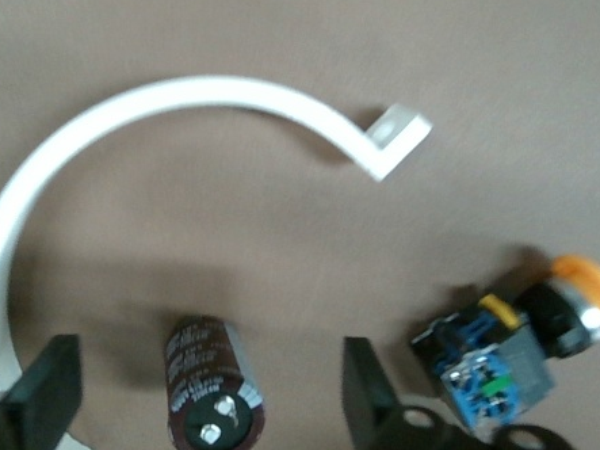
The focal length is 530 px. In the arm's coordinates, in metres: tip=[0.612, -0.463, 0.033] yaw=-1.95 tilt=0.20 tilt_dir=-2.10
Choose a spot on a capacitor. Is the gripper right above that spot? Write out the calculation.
Capacitor: pixel (214, 396)
Spot straight below the gripper: (211, 373)
Error right in the image ≈ 0.000 m
Error up in the image ≈ 0.001 m
Image right, in the arm's axes = (cos(yaw), sin(yaw)) = (cos(-1.95), sin(-1.95)) = (-0.370, -0.929)
Image up, in the arm's axes = (-sin(yaw), cos(yaw)) = (0.929, -0.370)
Move = error right * image right + error up * image up = 0.000 * (-0.370, -0.929) + 0.001 * (0.929, -0.370) = (0.001, 0.000) m
Target = tip + move = (0.612, -0.463) + (0.001, 0.000) = (0.613, -0.463) m
Distance to move = sqrt(0.001^2 + 0.000^2) = 0.001 m
Lined up (within 0.02 m)? 0.001 < 0.02, so yes
